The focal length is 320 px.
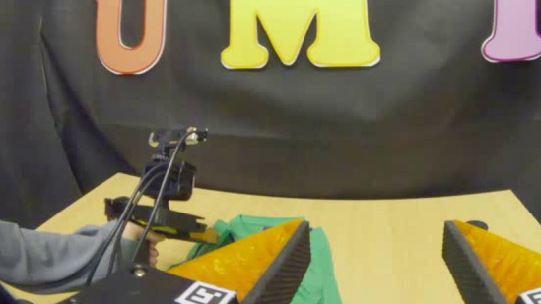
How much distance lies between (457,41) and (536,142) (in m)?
0.333

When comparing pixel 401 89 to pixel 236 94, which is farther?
pixel 236 94

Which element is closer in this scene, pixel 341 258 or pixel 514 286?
pixel 514 286

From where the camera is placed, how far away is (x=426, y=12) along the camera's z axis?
50.0 centimetres

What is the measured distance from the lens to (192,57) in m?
0.695

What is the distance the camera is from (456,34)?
49.5 cm

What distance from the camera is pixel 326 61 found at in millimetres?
605

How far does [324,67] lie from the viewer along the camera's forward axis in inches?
24.11

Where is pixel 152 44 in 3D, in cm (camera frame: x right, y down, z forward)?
(-31.3, -27.1, 71.3)

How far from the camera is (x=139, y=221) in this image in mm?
417

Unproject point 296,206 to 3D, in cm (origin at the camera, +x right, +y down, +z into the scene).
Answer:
(5.2, 14.1, 72.0)

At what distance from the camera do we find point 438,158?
624 mm

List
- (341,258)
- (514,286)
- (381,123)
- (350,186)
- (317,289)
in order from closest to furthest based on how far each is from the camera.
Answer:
(514,286) < (317,289) < (341,258) < (381,123) < (350,186)

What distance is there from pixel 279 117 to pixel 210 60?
0.215 m

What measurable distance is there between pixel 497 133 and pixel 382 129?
0.847ft

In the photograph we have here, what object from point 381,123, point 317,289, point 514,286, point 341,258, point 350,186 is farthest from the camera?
point 350,186

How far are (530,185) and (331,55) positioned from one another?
1.960ft

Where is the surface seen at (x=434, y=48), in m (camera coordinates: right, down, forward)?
(0.314, -0.226, 0.523)

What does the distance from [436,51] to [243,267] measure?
0.590 metres

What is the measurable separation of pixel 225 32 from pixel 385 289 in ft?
2.112

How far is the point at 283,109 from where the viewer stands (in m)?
0.676

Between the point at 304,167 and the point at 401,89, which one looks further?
the point at 304,167

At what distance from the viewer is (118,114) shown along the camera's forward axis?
818 mm
